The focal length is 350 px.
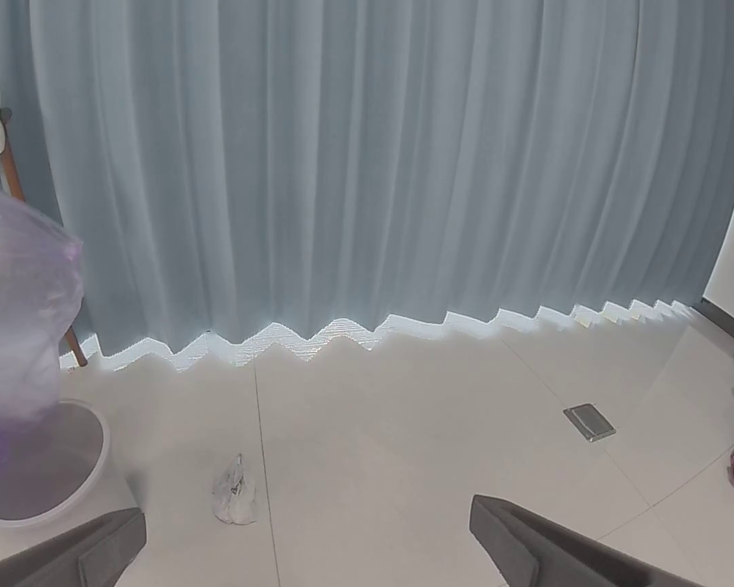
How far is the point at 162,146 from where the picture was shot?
0.71m

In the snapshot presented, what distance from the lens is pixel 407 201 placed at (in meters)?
0.93

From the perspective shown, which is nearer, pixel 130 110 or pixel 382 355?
pixel 130 110

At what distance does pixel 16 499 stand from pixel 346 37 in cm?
108.4

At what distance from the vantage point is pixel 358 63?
748mm

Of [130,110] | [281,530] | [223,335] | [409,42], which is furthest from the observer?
[223,335]

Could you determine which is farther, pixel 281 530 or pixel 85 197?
pixel 85 197

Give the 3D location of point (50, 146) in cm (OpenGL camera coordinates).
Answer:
(-66.7, 34.8, -56.9)

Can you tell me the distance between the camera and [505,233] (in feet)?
3.45

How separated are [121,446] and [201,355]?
36.1 cm

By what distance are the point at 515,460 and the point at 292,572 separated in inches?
20.36

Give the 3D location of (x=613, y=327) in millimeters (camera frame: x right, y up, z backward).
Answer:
(1000, -111, -1302)

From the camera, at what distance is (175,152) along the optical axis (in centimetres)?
74.1

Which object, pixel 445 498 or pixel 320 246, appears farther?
pixel 320 246

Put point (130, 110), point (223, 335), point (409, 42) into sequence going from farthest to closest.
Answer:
point (223, 335) → point (409, 42) → point (130, 110)

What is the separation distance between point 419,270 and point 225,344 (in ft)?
2.01

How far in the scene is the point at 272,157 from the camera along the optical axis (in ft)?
2.66

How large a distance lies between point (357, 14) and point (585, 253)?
1.03m

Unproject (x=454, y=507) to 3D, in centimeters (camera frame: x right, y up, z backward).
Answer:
(17.5, -39.4, -59.4)

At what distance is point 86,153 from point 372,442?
92.9 centimetres

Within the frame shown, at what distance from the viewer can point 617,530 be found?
1.783 feet

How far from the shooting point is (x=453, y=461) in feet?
2.27

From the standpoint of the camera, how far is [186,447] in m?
0.64
